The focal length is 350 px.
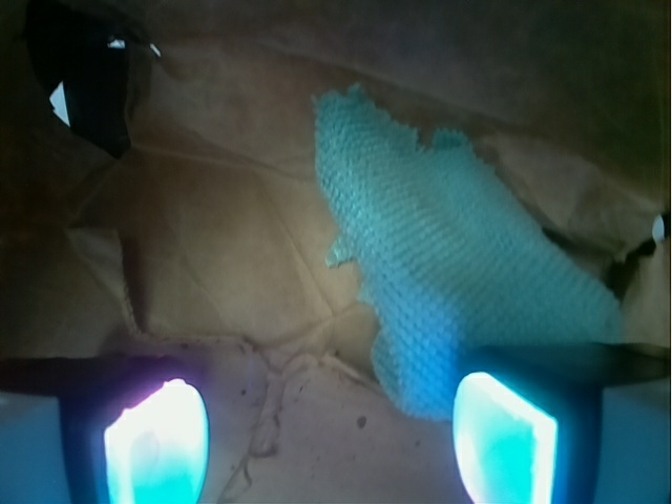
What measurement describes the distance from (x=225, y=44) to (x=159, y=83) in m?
0.025

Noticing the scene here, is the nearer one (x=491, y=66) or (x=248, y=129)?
(x=491, y=66)

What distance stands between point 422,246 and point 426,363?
0.024 metres

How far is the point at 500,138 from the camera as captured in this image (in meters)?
0.095

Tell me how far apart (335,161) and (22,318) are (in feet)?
0.344

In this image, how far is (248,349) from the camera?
9.9cm

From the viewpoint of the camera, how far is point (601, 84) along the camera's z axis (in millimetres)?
72

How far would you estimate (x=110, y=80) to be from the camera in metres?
0.097

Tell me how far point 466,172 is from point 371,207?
34 mm

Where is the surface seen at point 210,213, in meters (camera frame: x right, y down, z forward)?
(-0.033, -0.013, 0.106)

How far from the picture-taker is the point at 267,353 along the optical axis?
0.099 metres

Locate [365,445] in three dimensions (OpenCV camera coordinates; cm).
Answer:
(1.3, 5.2, 9.4)

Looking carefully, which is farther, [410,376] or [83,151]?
[83,151]

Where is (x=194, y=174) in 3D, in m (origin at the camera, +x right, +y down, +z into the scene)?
(-0.039, -0.026, 0.108)

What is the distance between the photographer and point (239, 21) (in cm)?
8.1

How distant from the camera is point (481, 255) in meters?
0.073

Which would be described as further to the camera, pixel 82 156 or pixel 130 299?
pixel 82 156

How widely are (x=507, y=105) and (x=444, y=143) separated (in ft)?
0.060

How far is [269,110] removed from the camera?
0.326 feet

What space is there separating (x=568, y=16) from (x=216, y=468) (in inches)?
5.43

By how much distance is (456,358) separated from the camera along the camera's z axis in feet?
0.228
